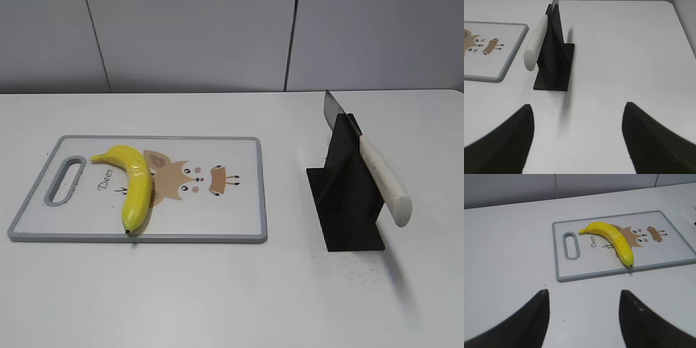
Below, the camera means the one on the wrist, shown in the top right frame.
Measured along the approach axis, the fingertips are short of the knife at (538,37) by 0.191 m.
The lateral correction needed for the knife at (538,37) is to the left.
